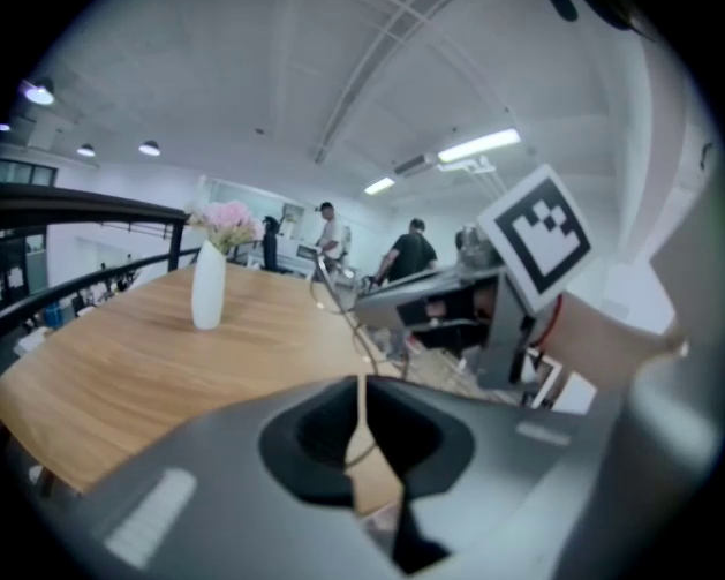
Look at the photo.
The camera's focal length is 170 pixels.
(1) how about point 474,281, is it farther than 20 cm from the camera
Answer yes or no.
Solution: no
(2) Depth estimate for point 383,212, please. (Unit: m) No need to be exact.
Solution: 5.53 m
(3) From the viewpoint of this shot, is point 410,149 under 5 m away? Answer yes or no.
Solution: yes
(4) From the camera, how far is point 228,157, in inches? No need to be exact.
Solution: 123 in
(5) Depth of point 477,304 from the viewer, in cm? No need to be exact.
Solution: 11 cm
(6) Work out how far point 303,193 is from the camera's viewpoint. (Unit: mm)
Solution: 4438 mm
